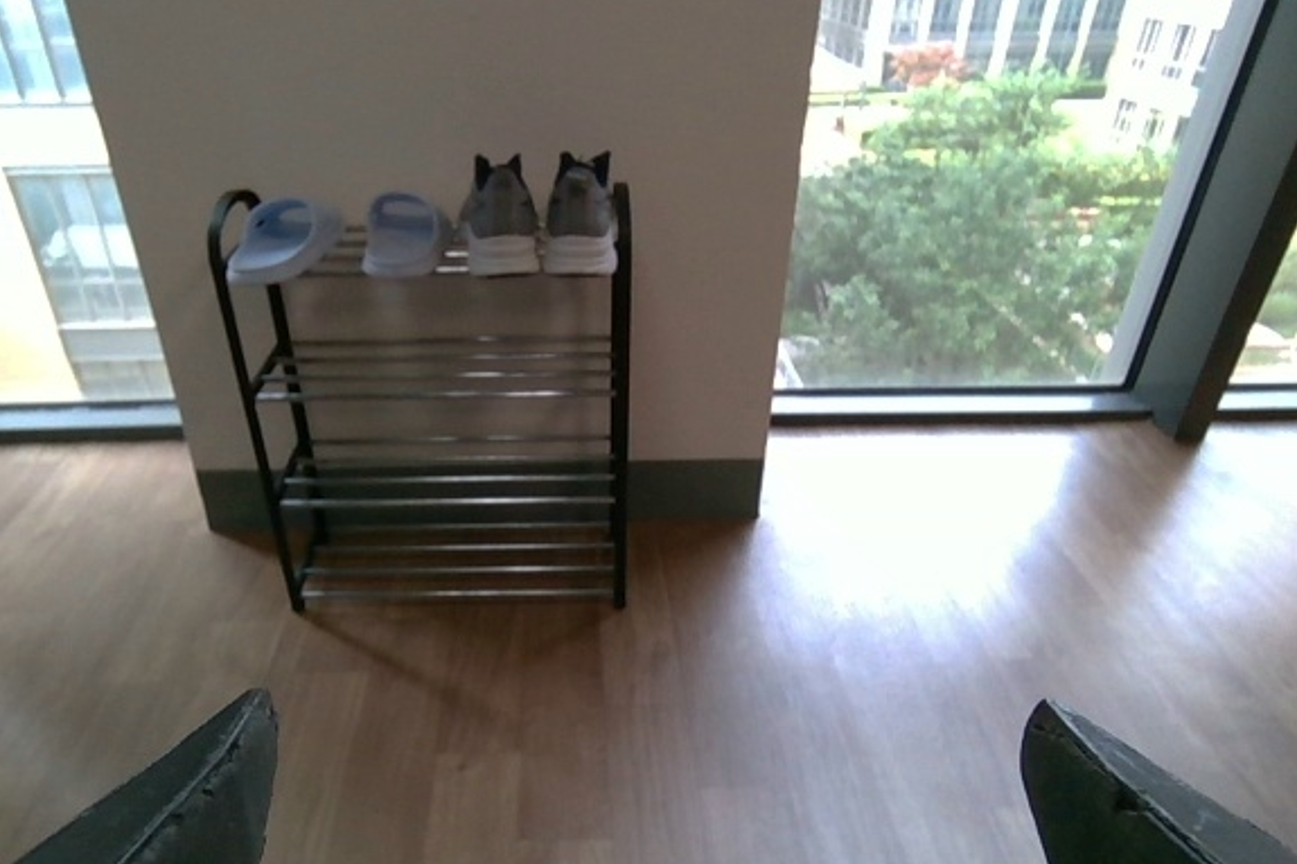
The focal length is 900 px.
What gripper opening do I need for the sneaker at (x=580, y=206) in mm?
79

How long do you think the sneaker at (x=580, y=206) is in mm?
136

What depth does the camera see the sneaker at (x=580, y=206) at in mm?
1064

